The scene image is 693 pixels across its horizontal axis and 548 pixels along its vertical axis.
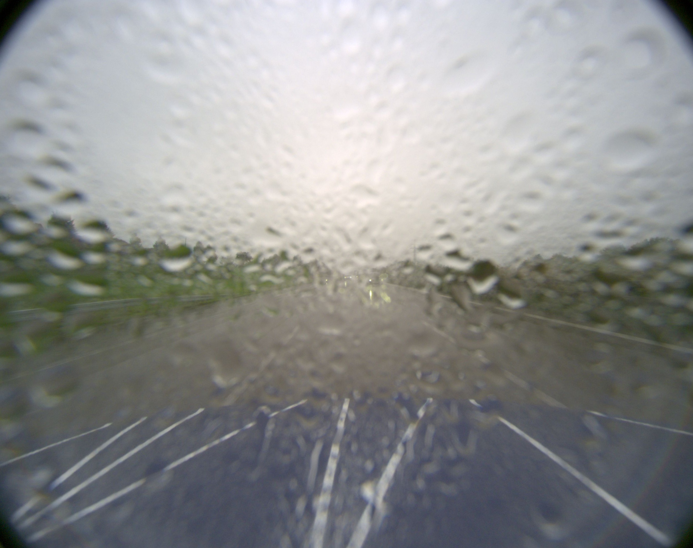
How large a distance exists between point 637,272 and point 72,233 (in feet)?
166

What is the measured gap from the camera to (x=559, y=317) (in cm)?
782

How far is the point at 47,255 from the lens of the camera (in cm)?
2652

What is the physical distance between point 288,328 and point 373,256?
5074 mm

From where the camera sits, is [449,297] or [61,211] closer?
[449,297]

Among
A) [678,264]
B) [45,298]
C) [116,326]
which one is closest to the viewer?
[678,264]

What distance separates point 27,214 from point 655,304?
159 feet

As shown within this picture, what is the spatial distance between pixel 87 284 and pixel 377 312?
28.9 m

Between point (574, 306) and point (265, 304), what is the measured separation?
45.6ft

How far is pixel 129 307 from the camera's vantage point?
32.9 feet

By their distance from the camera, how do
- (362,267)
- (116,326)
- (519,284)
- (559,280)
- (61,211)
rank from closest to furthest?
(362,267) → (116,326) → (559,280) → (519,284) → (61,211)

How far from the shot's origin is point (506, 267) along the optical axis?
15020 millimetres

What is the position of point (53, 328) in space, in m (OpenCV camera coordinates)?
(-10.92, 1.91, 9.02)

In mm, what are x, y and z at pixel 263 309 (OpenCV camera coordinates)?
(-4293, 1656, 12359)

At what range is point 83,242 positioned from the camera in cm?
5269

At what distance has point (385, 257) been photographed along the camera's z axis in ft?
9.60

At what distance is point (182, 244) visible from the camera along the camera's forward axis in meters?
50.8

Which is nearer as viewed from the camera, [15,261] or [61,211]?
[15,261]

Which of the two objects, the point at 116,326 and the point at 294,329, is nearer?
the point at 294,329

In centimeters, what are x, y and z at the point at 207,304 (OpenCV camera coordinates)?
(-850, 165, 1468)

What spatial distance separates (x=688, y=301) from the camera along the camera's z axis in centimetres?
556

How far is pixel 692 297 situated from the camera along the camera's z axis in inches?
215

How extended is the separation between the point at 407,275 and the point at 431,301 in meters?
19.9
